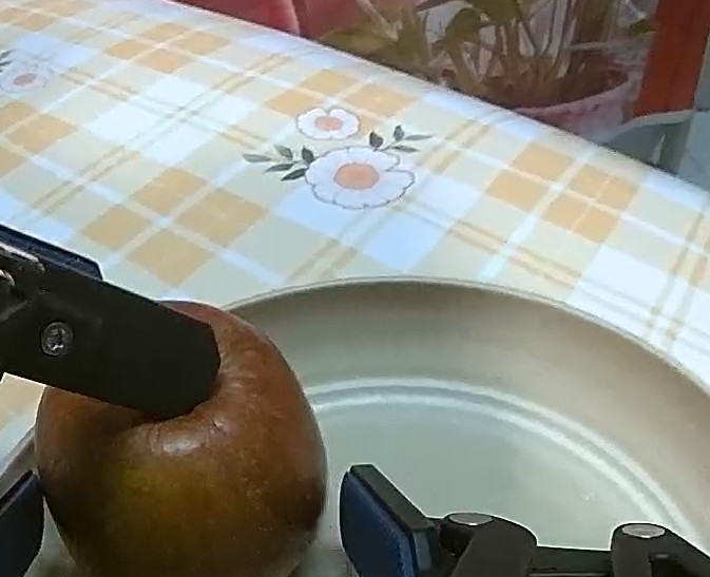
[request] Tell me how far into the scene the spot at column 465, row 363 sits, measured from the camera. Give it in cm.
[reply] 20.7 cm
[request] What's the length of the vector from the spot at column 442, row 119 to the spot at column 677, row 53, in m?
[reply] 0.636 m
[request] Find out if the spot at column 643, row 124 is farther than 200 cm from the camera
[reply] No
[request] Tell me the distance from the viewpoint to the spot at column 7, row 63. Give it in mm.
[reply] 369 mm
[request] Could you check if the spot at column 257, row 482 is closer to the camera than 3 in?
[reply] No
